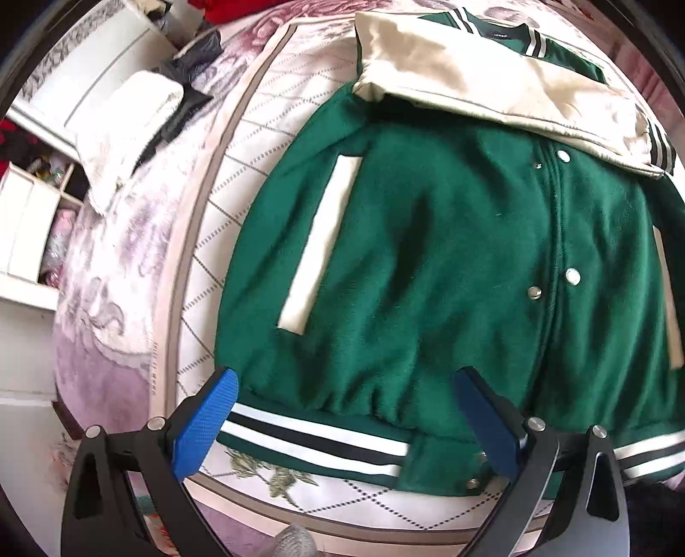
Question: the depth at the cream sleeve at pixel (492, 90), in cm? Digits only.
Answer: 17.5

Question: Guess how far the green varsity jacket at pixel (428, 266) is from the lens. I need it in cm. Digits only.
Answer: 17.4

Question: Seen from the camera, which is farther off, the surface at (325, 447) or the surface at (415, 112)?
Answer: surface at (415, 112)

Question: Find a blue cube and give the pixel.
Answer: not in view

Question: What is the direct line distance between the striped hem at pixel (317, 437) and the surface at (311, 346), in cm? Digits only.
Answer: 6.6

